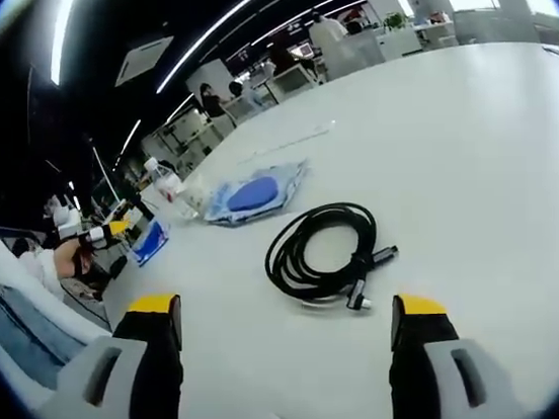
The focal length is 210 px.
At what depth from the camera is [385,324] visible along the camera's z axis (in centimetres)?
12.5

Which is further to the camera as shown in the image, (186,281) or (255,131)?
(255,131)

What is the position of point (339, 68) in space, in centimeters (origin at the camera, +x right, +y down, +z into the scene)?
(44.4, -103.7, 128.0)

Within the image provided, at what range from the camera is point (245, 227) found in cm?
32.9

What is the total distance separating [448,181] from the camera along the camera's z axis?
0.171m

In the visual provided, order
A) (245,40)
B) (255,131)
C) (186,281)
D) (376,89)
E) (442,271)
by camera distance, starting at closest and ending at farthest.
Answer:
(442,271), (186,281), (376,89), (255,131), (245,40)

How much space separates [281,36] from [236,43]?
2814 millimetres

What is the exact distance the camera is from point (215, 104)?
11.064 ft

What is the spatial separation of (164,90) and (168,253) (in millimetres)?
5777

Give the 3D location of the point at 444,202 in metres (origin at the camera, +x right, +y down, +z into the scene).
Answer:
(0.158, -0.005, 0.161)

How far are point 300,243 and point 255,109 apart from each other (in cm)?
302.2

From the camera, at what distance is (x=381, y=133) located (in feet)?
1.005

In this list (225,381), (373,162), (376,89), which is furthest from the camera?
(376,89)

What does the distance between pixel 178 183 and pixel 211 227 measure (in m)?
0.150

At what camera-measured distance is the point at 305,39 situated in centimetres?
253.6

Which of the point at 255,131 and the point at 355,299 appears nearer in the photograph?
the point at 355,299

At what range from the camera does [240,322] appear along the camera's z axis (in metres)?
0.198

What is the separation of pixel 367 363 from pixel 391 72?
2.498 feet

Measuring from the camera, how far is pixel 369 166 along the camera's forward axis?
10.47 inches

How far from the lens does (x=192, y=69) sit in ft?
14.860

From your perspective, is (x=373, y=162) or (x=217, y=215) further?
(x=217, y=215)

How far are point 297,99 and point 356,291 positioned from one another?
35.88 inches

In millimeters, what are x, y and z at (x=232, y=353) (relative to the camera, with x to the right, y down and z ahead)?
(-46, 143, 172)
